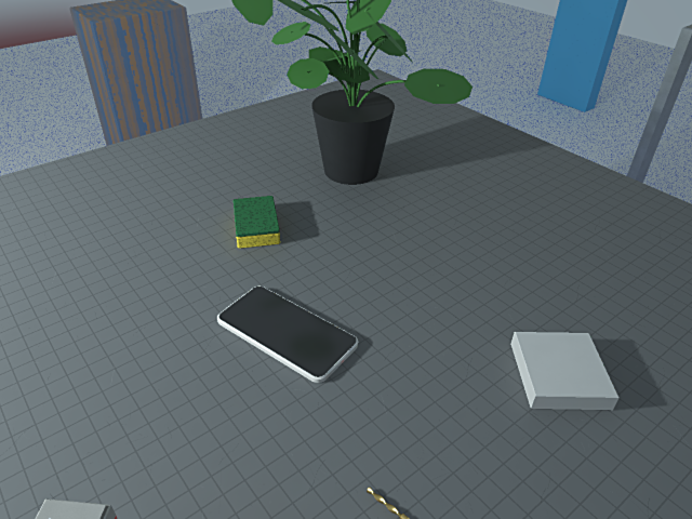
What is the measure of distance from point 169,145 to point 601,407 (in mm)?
807

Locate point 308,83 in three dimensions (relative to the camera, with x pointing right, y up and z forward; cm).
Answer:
(-5.1, 24.0, 76.7)

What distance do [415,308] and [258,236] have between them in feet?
0.779

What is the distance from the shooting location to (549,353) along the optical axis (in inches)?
23.80

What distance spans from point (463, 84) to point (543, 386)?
434 millimetres

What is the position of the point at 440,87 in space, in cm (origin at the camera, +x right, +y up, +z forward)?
(13.0, 23.8, 77.7)

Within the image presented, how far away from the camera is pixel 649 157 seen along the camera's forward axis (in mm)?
2505

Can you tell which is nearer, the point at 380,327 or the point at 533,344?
the point at 533,344

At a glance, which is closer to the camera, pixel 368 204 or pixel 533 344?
pixel 533 344

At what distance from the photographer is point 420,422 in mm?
557

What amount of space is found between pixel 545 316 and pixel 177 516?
0.459 metres

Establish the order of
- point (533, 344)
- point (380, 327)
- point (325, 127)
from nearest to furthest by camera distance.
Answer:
point (533, 344)
point (380, 327)
point (325, 127)

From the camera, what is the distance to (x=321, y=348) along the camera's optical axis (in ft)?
2.033

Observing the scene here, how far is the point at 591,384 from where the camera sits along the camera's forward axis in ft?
1.878

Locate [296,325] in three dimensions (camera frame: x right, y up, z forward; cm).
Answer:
(-5.7, -7.7, 64.6)

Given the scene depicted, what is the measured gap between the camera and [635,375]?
610 mm

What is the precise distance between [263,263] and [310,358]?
7.40 inches

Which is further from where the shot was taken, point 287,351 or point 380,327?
point 380,327

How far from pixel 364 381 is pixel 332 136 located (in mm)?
409

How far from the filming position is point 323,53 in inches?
33.60

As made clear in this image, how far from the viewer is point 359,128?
832mm

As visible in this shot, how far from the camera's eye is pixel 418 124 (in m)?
1.092

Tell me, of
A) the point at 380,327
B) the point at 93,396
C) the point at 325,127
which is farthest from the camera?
the point at 325,127
